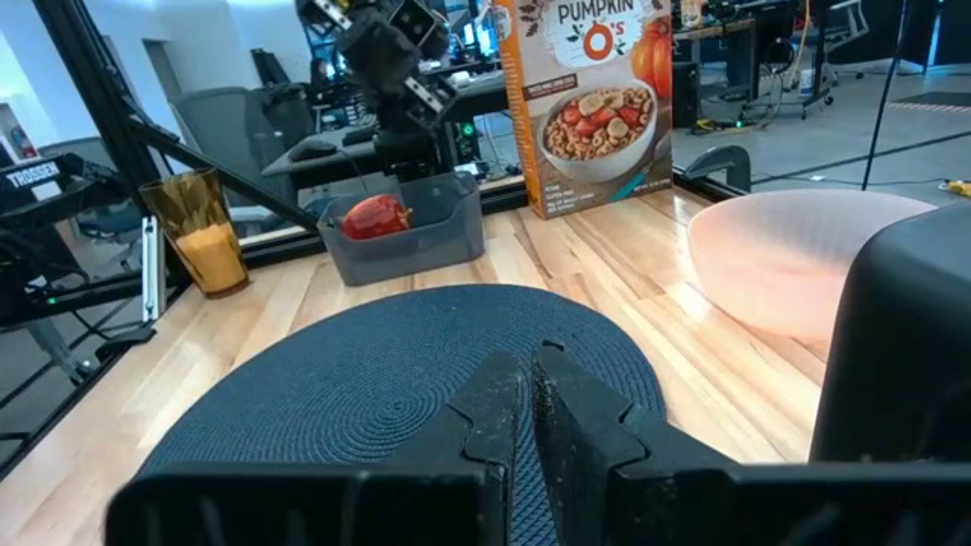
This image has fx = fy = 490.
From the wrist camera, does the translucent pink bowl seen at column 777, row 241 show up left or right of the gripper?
right
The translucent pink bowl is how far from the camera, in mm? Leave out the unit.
455
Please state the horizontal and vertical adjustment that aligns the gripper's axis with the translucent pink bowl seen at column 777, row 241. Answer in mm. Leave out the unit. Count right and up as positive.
266, -74
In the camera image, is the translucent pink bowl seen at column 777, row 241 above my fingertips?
yes
